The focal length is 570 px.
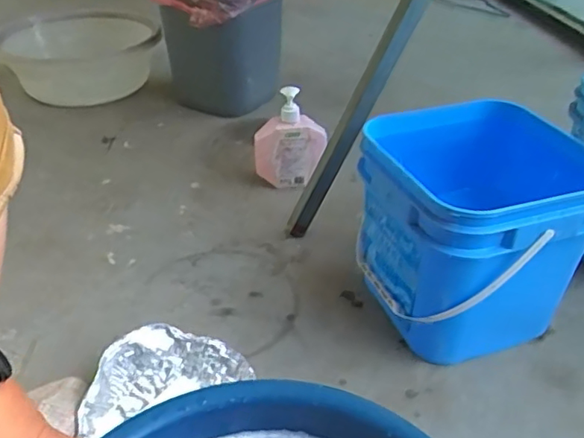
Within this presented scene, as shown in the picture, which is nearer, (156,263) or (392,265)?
(392,265)

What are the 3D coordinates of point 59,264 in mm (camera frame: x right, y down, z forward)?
(-349, 69, 858)

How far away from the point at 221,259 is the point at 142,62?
0.673 m

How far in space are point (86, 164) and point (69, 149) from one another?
6.0 centimetres

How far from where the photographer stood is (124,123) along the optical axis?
1.284 m

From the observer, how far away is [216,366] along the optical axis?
0.656 m

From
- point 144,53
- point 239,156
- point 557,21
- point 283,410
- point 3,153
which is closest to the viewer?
point 3,153

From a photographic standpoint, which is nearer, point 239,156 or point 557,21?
point 239,156

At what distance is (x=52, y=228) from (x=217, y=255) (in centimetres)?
28.5

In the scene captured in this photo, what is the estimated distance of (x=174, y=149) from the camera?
1220 millimetres

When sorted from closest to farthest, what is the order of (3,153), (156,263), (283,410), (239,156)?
(3,153) → (283,410) → (156,263) → (239,156)

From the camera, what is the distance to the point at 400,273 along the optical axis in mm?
690

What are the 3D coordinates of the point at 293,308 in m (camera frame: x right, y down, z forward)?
(0.002, 0.123, 0.777)

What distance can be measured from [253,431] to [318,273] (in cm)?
33.9

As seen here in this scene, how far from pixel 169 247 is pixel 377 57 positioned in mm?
415

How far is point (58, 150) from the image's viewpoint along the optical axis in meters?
1.077

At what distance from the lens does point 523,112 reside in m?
0.753

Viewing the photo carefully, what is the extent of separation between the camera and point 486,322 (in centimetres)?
68.9

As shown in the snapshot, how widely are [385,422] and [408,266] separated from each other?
22.6cm

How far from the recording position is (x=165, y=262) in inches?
33.07

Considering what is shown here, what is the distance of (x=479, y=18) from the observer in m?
2.165

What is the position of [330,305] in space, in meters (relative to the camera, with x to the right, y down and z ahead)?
(0.055, 0.123, 0.800)

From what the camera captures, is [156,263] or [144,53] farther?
[144,53]
